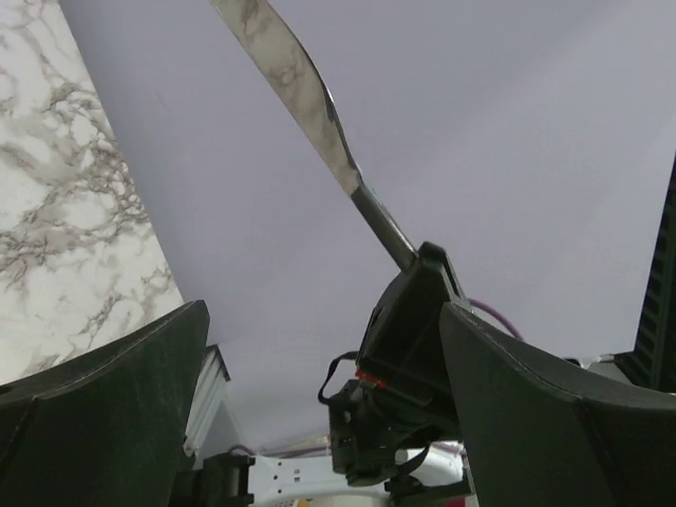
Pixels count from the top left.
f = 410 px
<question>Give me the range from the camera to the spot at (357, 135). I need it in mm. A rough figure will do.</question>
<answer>705 mm</answer>
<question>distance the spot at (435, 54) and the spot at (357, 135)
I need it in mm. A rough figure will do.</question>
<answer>176 mm</answer>
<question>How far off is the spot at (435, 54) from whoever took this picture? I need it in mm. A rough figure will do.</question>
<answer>654 mm</answer>
